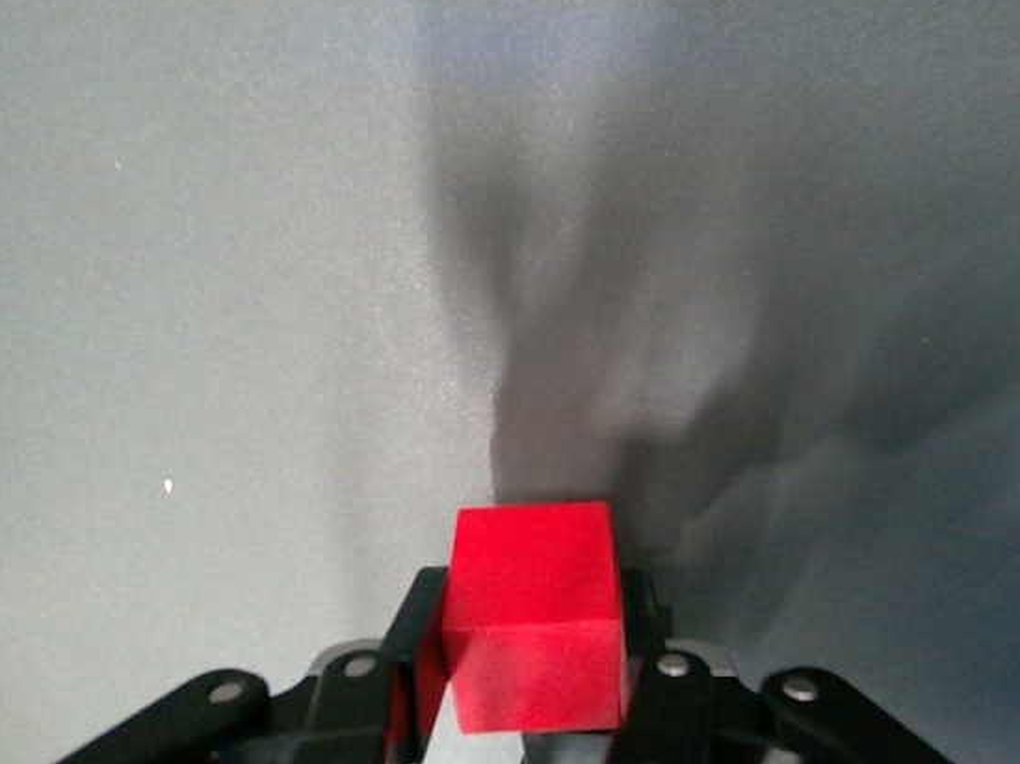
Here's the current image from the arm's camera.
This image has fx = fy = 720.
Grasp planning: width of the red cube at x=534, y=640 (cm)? 3.4
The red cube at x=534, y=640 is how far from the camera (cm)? 13.2
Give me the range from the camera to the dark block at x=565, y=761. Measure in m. 0.164
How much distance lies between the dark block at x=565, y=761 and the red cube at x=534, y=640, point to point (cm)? 5.1
